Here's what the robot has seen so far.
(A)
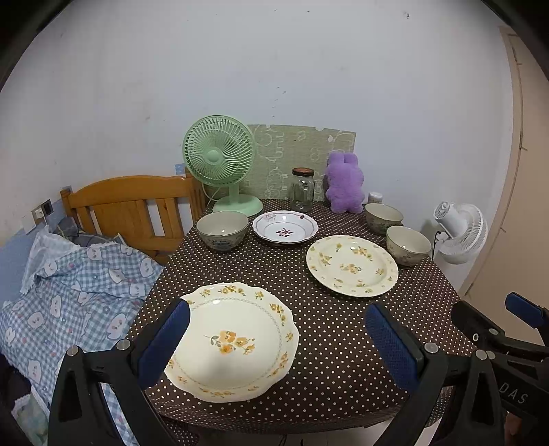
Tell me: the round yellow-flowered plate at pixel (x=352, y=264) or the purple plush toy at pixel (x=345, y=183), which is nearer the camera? Looking at the round yellow-flowered plate at pixel (x=352, y=264) and the purple plush toy at pixel (x=345, y=183), the camera sits closer to the round yellow-flowered plate.
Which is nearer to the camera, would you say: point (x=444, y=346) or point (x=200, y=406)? For point (x=444, y=346) versus point (x=200, y=406), closer to the camera is point (x=200, y=406).
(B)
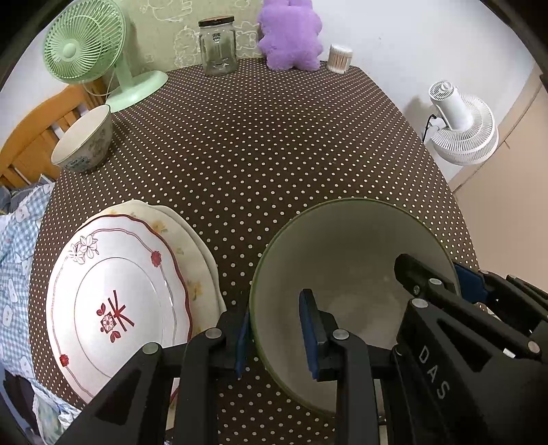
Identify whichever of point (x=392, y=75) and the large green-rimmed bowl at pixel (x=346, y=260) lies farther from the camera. Between the large green-rimmed bowl at pixel (x=346, y=260) and point (x=392, y=75), the one that lies farther from the camera is point (x=392, y=75).
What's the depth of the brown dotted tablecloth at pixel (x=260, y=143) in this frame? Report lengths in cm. The depth of the brown dotted tablecloth at pixel (x=260, y=143) is 24.8 centimetres.
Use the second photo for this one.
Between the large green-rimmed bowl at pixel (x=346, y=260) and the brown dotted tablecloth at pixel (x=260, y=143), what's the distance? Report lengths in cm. A string stretched from the large green-rimmed bowl at pixel (x=346, y=260) to the brown dotted tablecloth at pixel (x=260, y=143) would measure 19.1 centimetres.
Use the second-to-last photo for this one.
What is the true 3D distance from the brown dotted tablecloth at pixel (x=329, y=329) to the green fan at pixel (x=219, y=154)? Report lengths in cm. The direct distance between the brown dotted tablecloth at pixel (x=329, y=329) and the green fan at pixel (x=219, y=154) works out to 47.9 centimetres.
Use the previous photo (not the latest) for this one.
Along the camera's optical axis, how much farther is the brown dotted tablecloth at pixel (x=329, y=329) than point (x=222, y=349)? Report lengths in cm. The extra depth of the brown dotted tablecloth at pixel (x=329, y=329) over point (x=222, y=349) is 4.2 centimetres.
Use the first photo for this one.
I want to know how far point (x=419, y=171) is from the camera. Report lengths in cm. The distance from the camera to point (x=419, y=171) is 71.7 centimetres.
